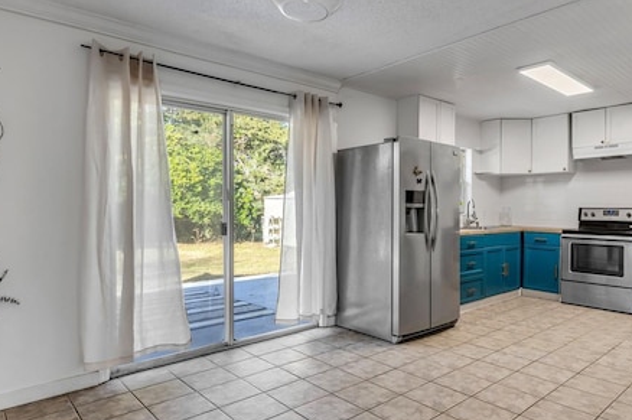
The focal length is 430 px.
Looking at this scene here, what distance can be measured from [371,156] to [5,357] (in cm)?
298

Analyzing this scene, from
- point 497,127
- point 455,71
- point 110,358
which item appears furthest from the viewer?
point 497,127

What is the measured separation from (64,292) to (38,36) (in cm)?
160

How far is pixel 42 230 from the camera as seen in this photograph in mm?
2802

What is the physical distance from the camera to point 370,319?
3.89 metres

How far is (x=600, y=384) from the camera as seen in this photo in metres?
2.68

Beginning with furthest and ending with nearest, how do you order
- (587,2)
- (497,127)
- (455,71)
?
(497,127), (455,71), (587,2)

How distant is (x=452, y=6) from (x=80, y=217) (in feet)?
8.90

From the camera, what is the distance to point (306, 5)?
1.67 m

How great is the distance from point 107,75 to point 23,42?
463mm

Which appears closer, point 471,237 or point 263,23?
point 263,23

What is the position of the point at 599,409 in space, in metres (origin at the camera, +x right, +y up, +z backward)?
(1.65, -1.16, -2.36)

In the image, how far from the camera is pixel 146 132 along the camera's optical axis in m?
3.05

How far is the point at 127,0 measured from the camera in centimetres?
271

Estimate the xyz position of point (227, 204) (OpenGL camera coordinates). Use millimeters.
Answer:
(-724, 48, -3629)

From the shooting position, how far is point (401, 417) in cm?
236

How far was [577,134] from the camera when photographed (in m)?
5.10

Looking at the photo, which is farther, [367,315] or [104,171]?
[367,315]

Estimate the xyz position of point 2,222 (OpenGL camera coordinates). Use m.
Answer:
(-1.85, -0.08, -2.69)

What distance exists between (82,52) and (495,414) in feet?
11.2

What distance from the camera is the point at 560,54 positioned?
3269mm

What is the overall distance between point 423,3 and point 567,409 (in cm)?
256

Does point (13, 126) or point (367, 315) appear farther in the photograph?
point (367, 315)
